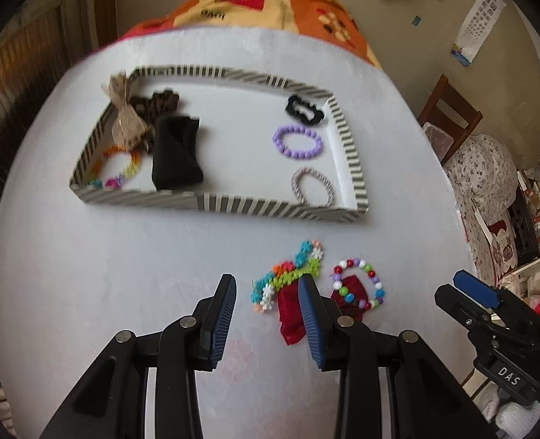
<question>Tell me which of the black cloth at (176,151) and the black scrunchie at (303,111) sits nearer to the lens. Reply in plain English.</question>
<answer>Between the black cloth at (176,151) and the black scrunchie at (303,111), the lens is nearest to the black cloth.</answer>
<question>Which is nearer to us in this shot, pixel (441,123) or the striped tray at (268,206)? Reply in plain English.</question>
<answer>Depth-wise, of pixel (441,123) and the striped tray at (268,206), the nearer is the striped tray at (268,206).</answer>
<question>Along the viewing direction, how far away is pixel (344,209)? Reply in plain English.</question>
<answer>Along the camera's viewing axis, pixel (344,209) is 8.7 inches out.</answer>
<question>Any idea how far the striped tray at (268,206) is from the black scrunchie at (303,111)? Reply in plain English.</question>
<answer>Going straight from the striped tray at (268,206) to the black scrunchie at (303,111) covers 8.0 inches.</answer>
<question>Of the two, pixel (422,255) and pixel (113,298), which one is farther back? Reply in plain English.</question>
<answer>When pixel (422,255) and pixel (113,298) are compared by camera distance, the farther is pixel (422,255).</answer>
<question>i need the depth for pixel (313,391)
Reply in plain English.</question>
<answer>The distance from the camera to pixel (313,391) is 6.7 inches.</answer>
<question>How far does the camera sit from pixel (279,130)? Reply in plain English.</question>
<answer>In this image, the depth of pixel (279,130) is roughly 11.1 inches.</answer>
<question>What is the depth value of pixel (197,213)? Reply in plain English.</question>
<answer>The estimated depth of pixel (197,213) from the camera is 8.4 inches.</answer>
